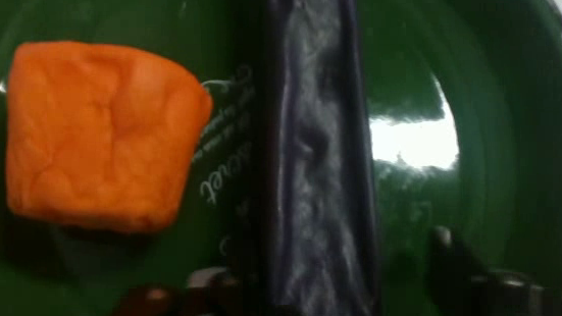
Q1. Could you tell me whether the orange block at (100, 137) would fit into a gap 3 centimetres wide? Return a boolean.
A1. False

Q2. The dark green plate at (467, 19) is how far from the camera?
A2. Approximately 22.6 centimetres

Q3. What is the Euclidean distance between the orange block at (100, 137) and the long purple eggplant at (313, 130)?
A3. Approximately 6.0 centimetres

